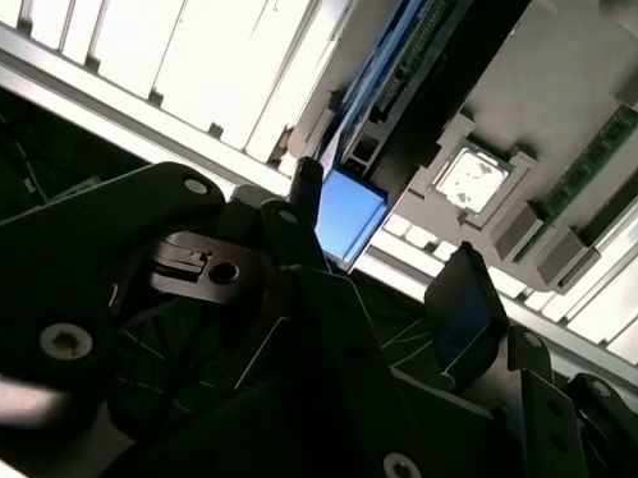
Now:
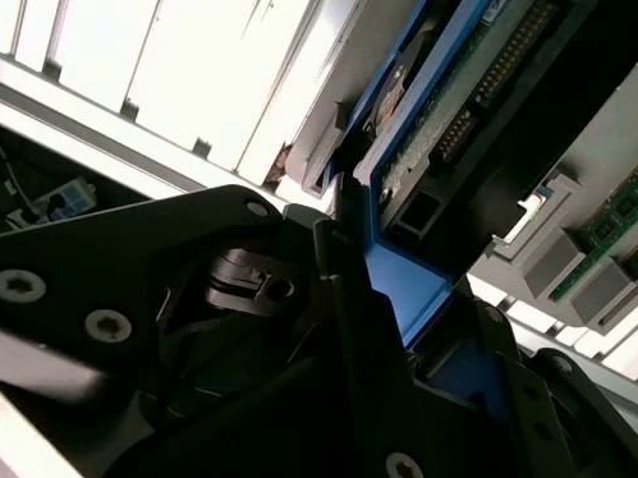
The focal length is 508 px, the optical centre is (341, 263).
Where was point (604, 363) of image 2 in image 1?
[569, 327]
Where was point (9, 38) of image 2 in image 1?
[58, 36]
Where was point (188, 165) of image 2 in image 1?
[204, 145]
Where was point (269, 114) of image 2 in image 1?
[273, 101]
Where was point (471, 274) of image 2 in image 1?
[447, 242]
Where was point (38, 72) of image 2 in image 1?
[81, 64]
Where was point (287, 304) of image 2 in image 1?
moved
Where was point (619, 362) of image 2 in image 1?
[582, 326]
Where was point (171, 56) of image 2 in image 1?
[192, 52]
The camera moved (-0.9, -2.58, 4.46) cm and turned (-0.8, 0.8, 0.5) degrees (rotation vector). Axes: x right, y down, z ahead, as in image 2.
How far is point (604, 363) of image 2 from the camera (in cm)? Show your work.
Match in image 1: (569, 327)
Lens distortion: small
Corrected for the turn = (569, 327) rotated by (0.8, -0.8, -0.5) degrees = (561, 317)
Shift in y = 317 - 363 = -46 px
Pixels from centre = 317 - 263 = 54 px
Depth = (focal length * move down - pixels from centre * move ahead) / shift = (508 * (-2.58) - 54 * 4.46) / (-46) = (-1310.64 - 240.84) / (-46) = -1551.48 / (-46) = 33.7 cm
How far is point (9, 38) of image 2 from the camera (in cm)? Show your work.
Match in image 1: (58, 36)
Lens distortion: small
Corrected for the turn = (58, 36) rotated by (0.8, -0.8, -0.5) degrees = (45, 28)
Shift in x = 45 - 9 = 36 px
Pixels from centre = 45 - 341 = -296 px
Depth = (focal length * move right - pixels from centre * move ahead) / shift = (508 * (-0.9) - (-296) * 4.46) / 36 = (-457.2 - (-1320.16)) / 36 = 862.96 / 36 = 24.0 cm
